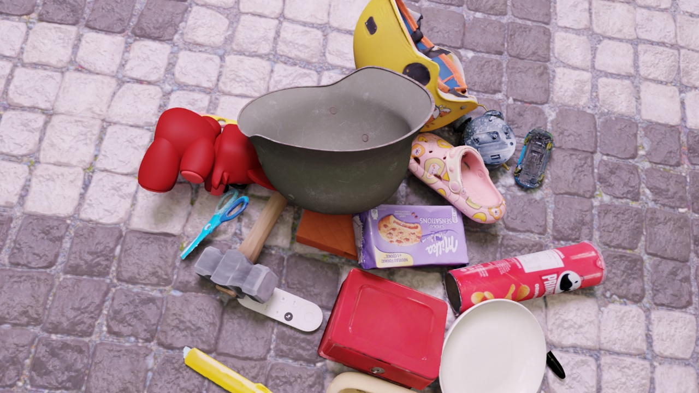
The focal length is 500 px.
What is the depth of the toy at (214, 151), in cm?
75.7
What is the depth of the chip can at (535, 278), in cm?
76.7
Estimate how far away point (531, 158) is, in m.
0.83
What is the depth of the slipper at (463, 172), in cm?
78.4
